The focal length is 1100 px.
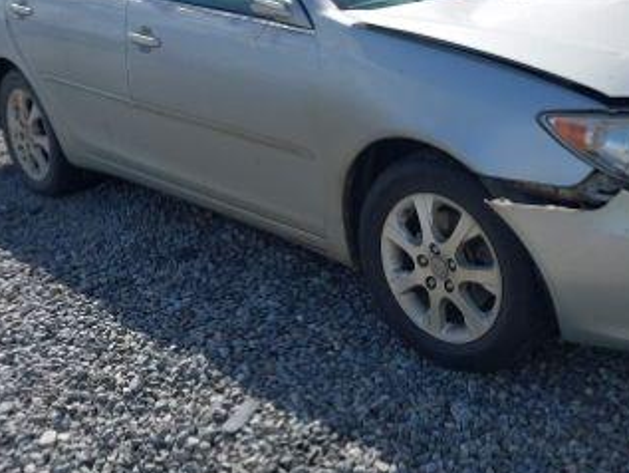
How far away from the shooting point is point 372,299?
3.95 meters

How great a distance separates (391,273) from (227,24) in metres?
1.11

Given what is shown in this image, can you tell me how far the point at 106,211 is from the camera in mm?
5279

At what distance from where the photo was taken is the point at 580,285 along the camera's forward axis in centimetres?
298

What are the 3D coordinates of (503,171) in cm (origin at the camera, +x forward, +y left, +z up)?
(300, -52, 18)

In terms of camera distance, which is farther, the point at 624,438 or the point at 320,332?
the point at 320,332

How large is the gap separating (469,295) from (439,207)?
0.93ft

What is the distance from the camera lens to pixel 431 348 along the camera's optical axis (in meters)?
3.46

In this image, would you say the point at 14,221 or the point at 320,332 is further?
the point at 14,221

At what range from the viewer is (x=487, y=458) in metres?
3.05

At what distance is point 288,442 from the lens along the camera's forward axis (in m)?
3.28

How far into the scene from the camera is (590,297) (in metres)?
2.98

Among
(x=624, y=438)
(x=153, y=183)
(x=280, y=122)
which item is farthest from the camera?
(x=153, y=183)

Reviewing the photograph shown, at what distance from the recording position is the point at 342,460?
3.16 meters

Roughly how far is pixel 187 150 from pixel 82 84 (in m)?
0.81

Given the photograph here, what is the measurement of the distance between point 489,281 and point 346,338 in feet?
2.41

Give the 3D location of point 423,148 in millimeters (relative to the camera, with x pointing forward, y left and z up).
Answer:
(3286, -326, 263)

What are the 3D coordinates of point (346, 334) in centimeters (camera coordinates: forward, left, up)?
(380, -11, -33)

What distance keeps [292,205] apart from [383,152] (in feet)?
1.65

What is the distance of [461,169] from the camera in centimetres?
316

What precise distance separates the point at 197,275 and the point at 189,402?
0.94 meters

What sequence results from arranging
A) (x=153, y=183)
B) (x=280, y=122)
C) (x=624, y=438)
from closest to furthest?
(x=624, y=438) → (x=280, y=122) → (x=153, y=183)

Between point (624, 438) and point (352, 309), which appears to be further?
point (352, 309)
